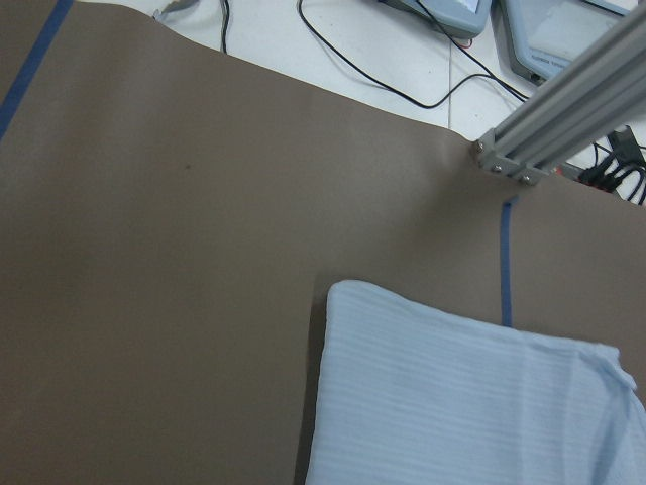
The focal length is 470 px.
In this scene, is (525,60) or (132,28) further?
(525,60)

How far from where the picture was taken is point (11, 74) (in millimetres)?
320

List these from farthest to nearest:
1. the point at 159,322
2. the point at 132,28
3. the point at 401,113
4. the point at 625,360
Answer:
1. the point at 401,113
2. the point at 625,360
3. the point at 132,28
4. the point at 159,322

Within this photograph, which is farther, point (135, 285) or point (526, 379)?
point (526, 379)

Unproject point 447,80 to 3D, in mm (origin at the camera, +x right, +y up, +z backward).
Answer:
(168, 223, -634)

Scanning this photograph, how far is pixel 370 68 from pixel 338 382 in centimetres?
42.2

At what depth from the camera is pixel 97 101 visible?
33.5 cm

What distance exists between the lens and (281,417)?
0.978 feet

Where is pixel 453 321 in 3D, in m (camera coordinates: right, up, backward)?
(0.102, -0.060, -0.368)

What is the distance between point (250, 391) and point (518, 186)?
1.033 feet

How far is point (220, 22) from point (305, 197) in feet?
0.977

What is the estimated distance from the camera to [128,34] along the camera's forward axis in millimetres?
364

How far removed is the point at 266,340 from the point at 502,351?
191mm

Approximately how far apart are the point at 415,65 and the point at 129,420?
0.544 m

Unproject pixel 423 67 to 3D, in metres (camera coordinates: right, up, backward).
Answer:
(0.133, 0.238, -0.628)

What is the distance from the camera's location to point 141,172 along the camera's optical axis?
32.7 centimetres

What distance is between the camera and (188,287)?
0.309 meters

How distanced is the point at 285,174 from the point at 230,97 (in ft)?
0.253

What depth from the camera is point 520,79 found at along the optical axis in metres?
0.688

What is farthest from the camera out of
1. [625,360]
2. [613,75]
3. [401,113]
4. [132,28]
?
[401,113]

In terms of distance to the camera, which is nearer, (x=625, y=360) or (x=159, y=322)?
(x=159, y=322)

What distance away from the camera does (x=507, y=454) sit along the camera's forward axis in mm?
343

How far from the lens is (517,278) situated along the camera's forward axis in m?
0.407
